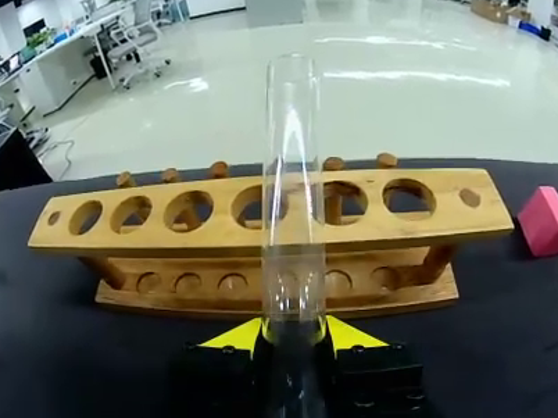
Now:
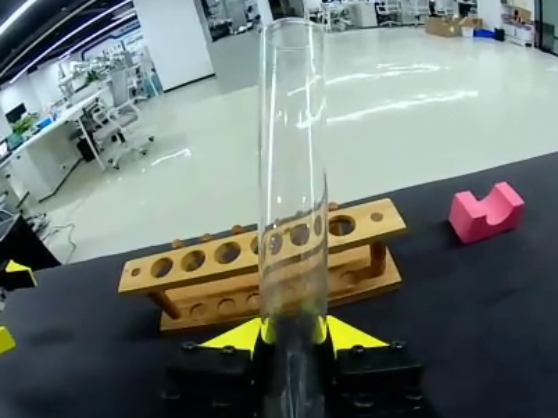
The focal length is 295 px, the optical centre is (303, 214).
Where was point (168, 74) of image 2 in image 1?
[196, 1]
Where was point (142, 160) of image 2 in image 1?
[155, 82]
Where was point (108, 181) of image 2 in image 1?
[117, 100]
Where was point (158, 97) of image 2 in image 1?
[183, 23]
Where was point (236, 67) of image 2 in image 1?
[269, 4]
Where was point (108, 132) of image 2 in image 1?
[124, 50]
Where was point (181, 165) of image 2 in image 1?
[194, 92]
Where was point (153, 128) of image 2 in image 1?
[172, 52]
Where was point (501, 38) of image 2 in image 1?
[546, 37]
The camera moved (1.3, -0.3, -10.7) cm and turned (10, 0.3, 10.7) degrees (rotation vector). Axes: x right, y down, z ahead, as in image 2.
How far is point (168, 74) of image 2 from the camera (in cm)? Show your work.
Same point in image 1: (196, 1)
Lens distortion: too large to triangulate
Depth by eye ≈ 418.8 cm
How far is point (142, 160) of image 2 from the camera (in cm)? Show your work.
Same point in image 1: (155, 82)
Lens distortion: too large to triangulate
Depth by eye ≈ 253.4 cm
